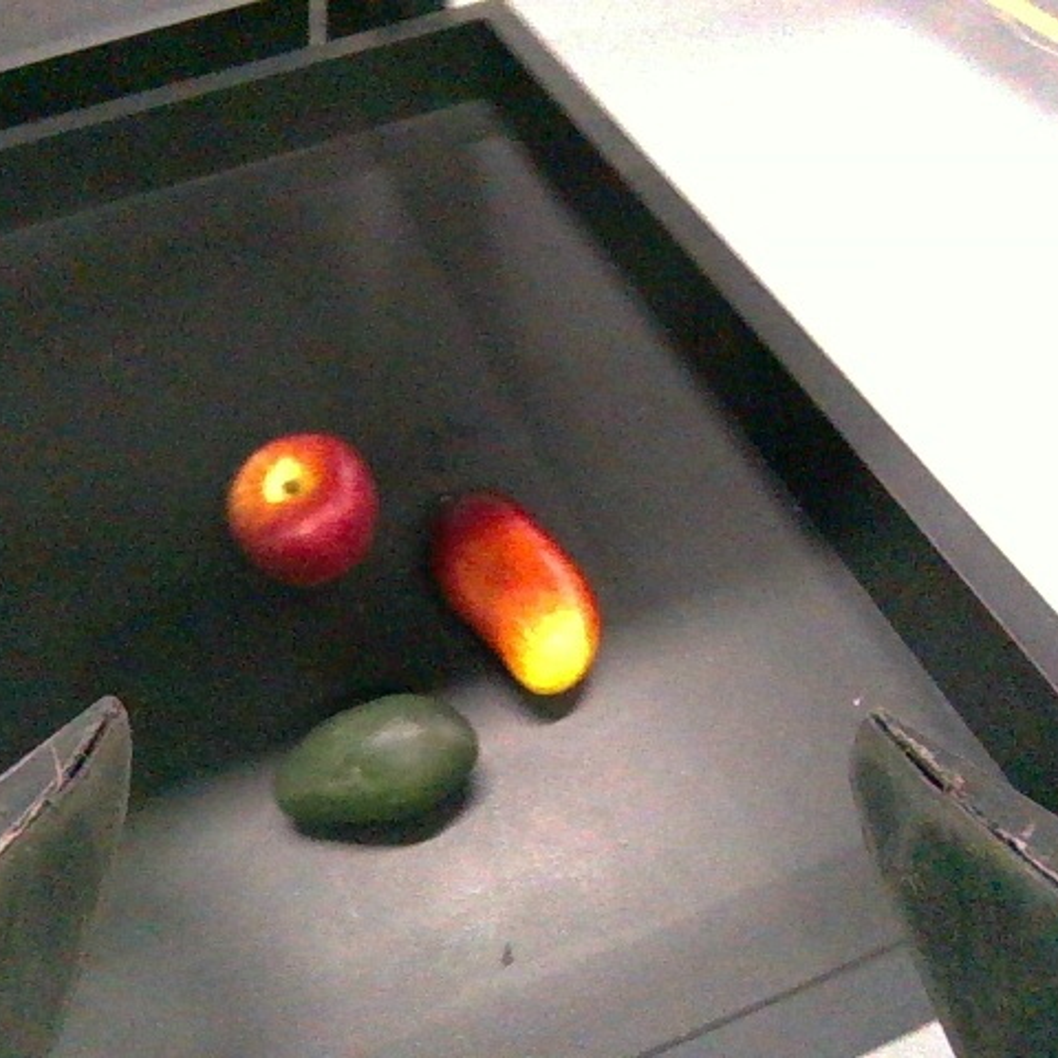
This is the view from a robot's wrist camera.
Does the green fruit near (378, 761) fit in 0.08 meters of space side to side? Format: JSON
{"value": true}
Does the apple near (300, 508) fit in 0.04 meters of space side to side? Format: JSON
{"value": false}
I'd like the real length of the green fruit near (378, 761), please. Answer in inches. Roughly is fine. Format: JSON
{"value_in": 3}
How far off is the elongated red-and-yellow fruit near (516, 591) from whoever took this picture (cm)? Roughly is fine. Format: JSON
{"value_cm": 43}
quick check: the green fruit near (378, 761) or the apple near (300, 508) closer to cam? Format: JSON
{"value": "green fruit"}
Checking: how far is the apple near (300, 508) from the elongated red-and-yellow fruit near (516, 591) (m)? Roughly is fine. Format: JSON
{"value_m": 0.12}
